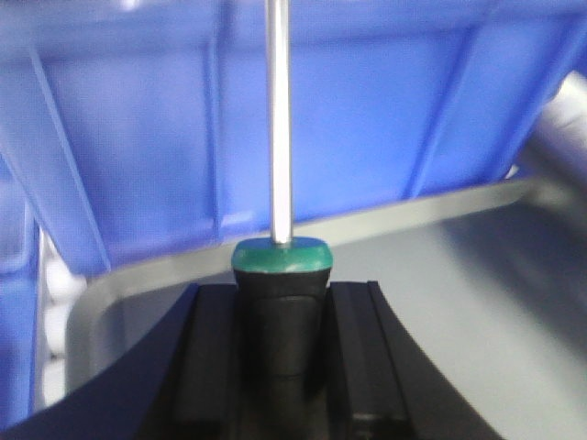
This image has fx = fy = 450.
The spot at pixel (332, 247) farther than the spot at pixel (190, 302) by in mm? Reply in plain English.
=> From the viewpoint, the spot at pixel (332, 247) is farther than the spot at pixel (190, 302) by approximately 196 millimetres.
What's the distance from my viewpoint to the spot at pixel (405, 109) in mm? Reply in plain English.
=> The depth at the spot at pixel (405, 109) is 257 millimetres.
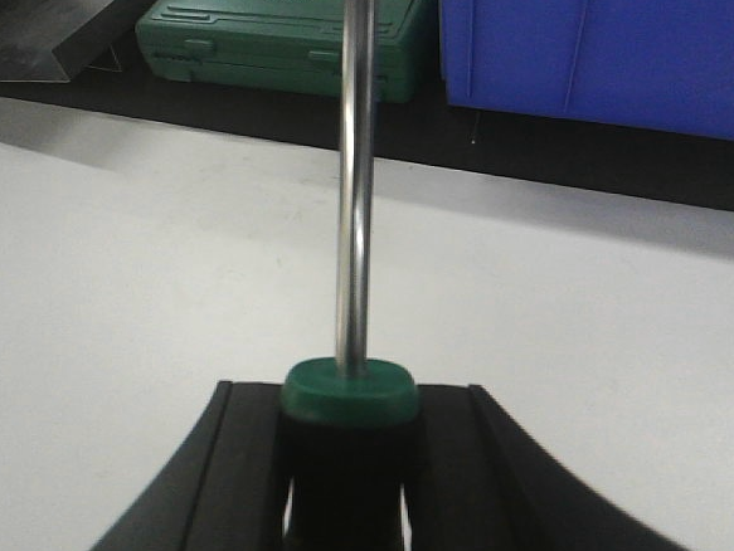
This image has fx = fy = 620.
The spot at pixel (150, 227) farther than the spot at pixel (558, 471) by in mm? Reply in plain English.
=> From the viewpoint, the spot at pixel (150, 227) is farther than the spot at pixel (558, 471) by approximately 587 millimetres.
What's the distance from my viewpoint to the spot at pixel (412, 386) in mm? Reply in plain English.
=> The depth at the spot at pixel (412, 386) is 109 millimetres.
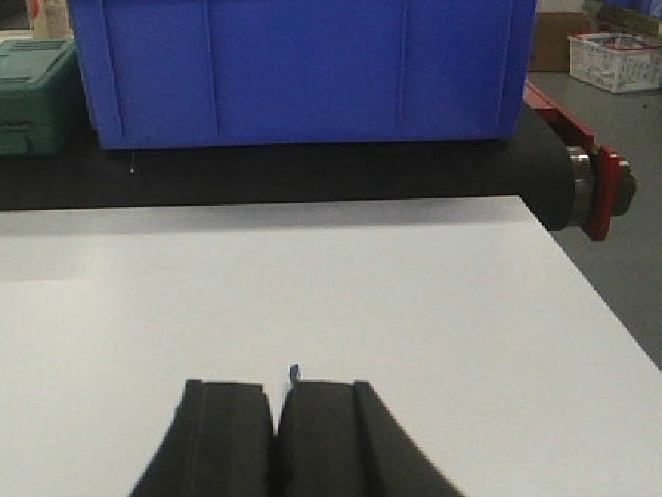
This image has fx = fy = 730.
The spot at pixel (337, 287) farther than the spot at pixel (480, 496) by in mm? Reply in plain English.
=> From the viewpoint, the spot at pixel (337, 287) is farther than the spot at pixel (480, 496) by approximately 193 millimetres.
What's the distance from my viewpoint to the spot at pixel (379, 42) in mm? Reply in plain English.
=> The depth at the spot at pixel (379, 42) is 718 millimetres.
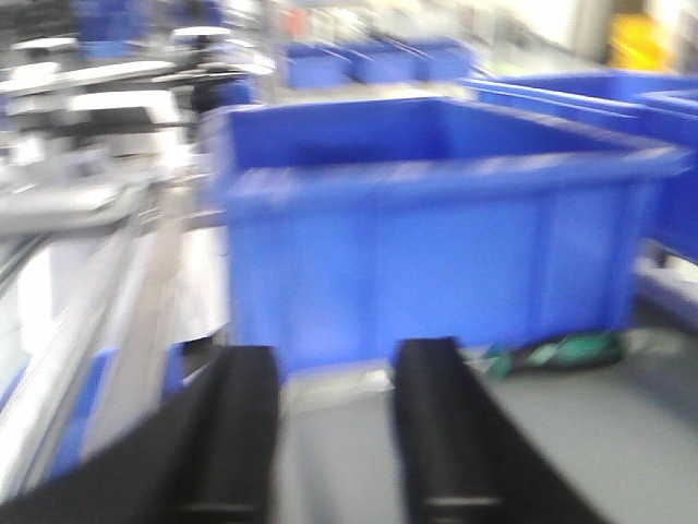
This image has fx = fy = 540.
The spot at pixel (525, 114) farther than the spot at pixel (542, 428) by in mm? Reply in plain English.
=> From the viewpoint, the spot at pixel (525, 114) is farther than the spot at pixel (542, 428) by approximately 254 millimetres.
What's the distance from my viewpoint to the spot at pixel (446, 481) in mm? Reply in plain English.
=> The depth at the spot at pixel (446, 481) is 73 millimetres.
